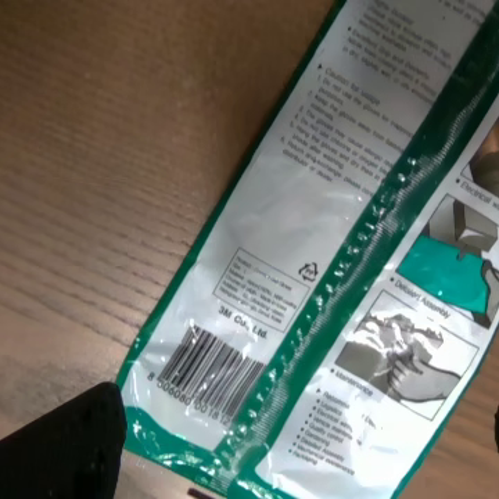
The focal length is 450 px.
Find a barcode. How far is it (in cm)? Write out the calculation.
Position in the image: (208, 376)
Opposite edges: (174, 354), (244, 396)
Size in pixels = √((244 - 174)² + (396 - 354)²) = 82 px
Actual size ≈ 3.5 cm
Distance = focal length × actual size / size in pixels = 450 × 3.5 / 82 = 19.2 cm
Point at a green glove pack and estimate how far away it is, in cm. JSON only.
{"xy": [463, 106], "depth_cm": 17.8}
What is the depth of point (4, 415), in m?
0.198
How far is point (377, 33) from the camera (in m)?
0.177
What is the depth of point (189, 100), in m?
0.186
